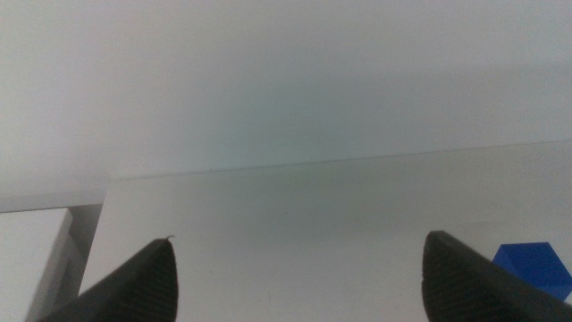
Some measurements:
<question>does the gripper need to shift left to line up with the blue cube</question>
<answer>No.</answer>
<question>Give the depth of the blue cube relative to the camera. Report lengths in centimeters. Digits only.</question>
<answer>39.3</answer>
